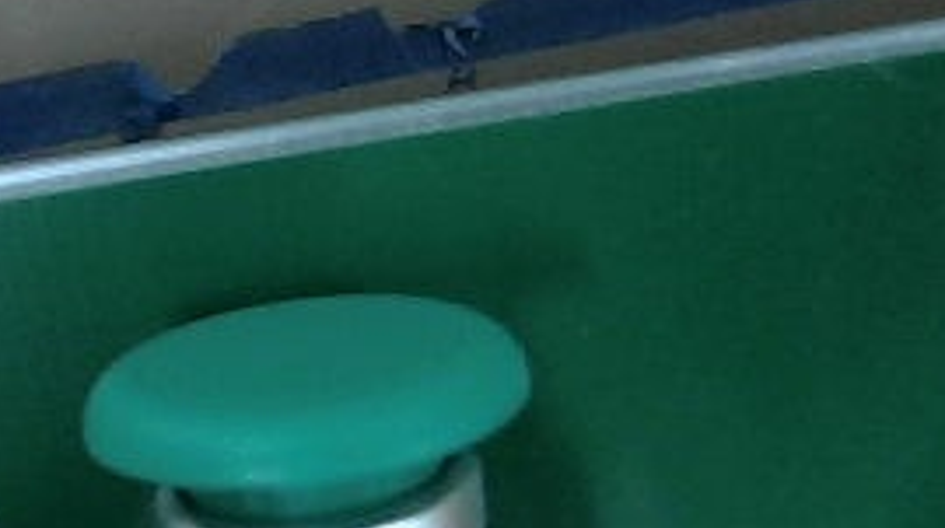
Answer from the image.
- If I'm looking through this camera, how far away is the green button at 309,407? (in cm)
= 14.9
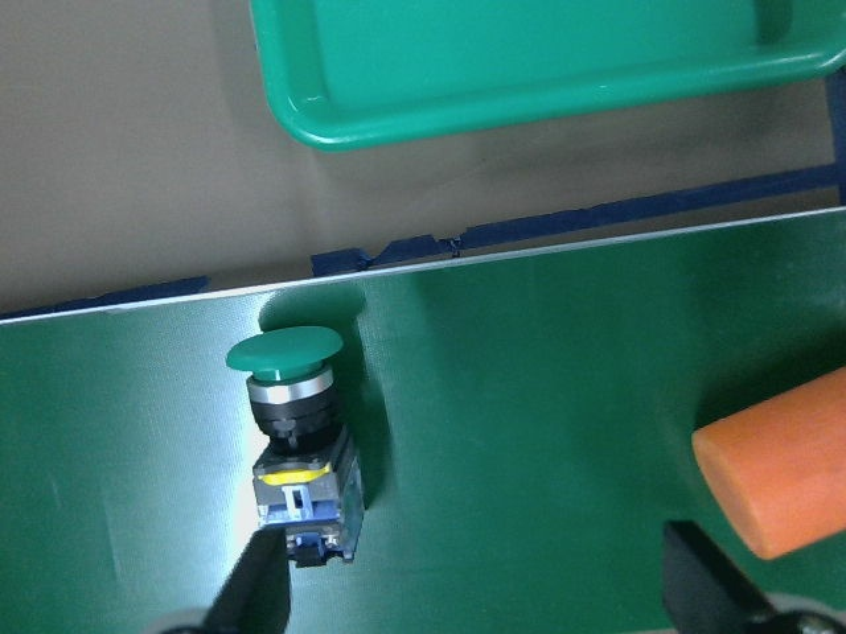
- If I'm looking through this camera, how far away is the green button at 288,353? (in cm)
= 20.5
